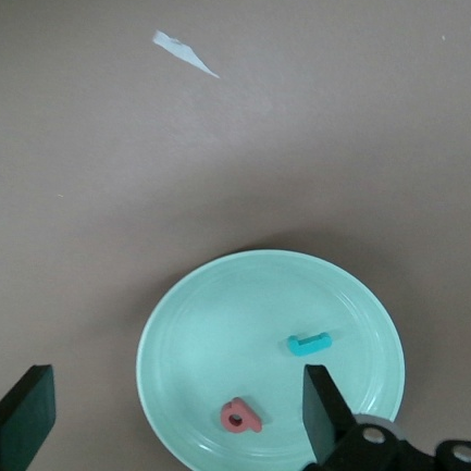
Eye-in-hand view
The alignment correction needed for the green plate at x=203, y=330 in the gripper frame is 0.8 cm to the right and 4.3 cm down.
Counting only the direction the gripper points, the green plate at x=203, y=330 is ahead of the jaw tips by 16.3 cm.
